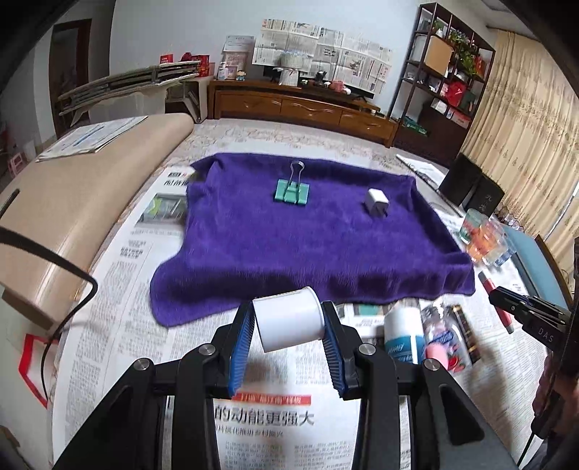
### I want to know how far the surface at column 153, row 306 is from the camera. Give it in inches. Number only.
6.2

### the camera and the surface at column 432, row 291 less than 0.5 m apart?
Yep.

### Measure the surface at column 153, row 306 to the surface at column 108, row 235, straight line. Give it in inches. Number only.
5.1

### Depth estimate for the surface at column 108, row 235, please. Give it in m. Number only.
0.205

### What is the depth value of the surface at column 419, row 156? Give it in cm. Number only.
207.0

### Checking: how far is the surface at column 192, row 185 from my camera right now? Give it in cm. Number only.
21.5

